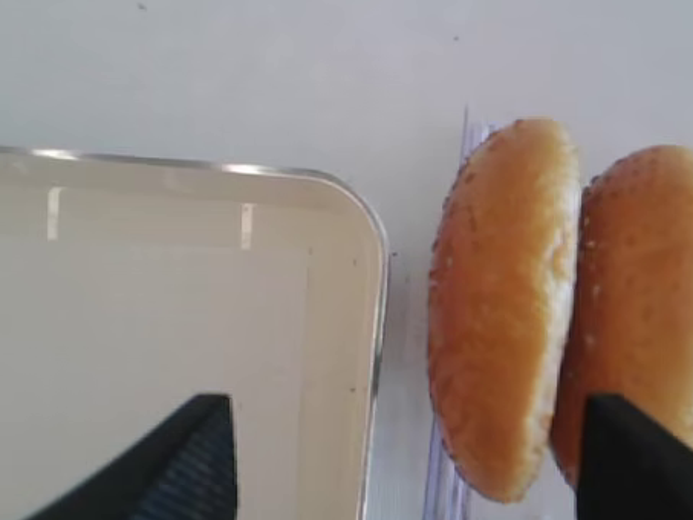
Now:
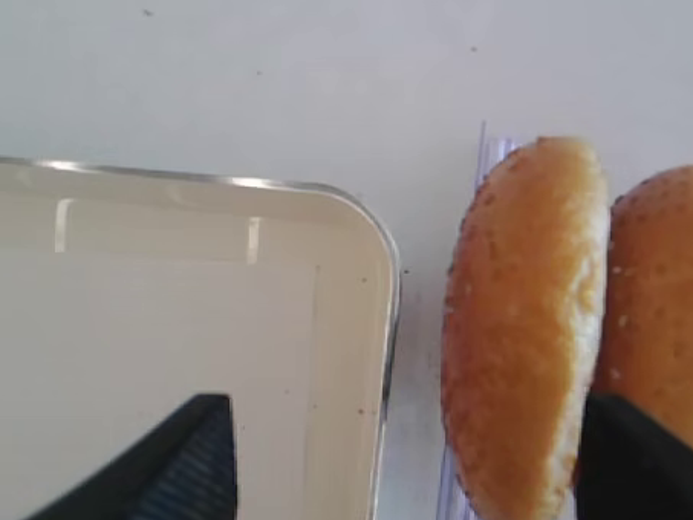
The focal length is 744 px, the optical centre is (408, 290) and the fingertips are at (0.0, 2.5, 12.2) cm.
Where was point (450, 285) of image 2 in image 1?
[434, 260]
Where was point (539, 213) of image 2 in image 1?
[514, 188]
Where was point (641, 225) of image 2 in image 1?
[614, 201]
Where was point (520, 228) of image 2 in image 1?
[498, 202]
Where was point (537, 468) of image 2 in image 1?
[516, 428]
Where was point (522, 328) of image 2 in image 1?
[500, 294]
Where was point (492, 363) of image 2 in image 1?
[473, 329]
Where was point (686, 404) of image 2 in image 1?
[654, 365]
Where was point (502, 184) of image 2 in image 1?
[481, 163]
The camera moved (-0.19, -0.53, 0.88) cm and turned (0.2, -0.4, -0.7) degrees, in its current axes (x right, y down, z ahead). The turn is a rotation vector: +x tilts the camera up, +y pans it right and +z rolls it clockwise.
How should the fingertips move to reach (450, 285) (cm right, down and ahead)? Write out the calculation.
Match in image 1: (434, 260)
Lens distortion: small
Corrected for the turn = (434, 260) rotated by (-0.2, 0.4, 0.7) degrees = (440, 263)
Shift in y = 263 - 285 = -22 px
Pixels from centre = 263 - 290 = -27 px
Depth = (focal length * move down - pixels from centre * move ahead) / shift = (744 * (-0.53) - (-27) * 0.88) / (-22) = (-394.32 - (-23.76)) / (-22) = -370.56 / (-22) = 16.8 cm
Right of the camera = (x - centre x) * depth / focal length = (450 - 408) * 16.8 / 744 = 0.9 cm
Down from the camera = (y - centre y) * depth / focal length = (285 - 290) * 16.8 / 744 = -0.1 cm
Offset = (right, down, depth) - fingertips = (0.9, -0.1, 16.8) - (0.0, 2.5, 12.2) = (0.9, -2.6, 4.6) cm
Between the fingers? no
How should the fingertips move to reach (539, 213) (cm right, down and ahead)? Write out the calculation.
Match in image 1: (514, 188)
Lens distortion: small
Corrected for the turn = (514, 188) rotated by (-0.2, 0.4, 0.7) degrees = (520, 192)
Shift in y = 192 - 213 = -21 px
Pixels from centre = 192 - 290 = -98 px
Depth = (focal length * move down - pixels from centre * move ahead) / shift = (744 * (-0.53) - (-98) * 0.88) / (-21) = (-394.32 - (-86.24)) / (-21) = -308.08 / (-21) = 14.7 cm
Right of the camera = (x - centre x) * depth / focal length = (539 - 408) * 14.7 / 744 = 2.6 cm
Down from the camera = (y - centre y) * depth / focal length = (213 - 290) * 14.7 / 744 = -1.5 cm
Offset = (right, down, depth) - fingertips = (2.6, -1.5, 14.7) - (0.0, 2.5, 12.2) = (2.6, -4.0, 2.5) cm
Between the fingers? no
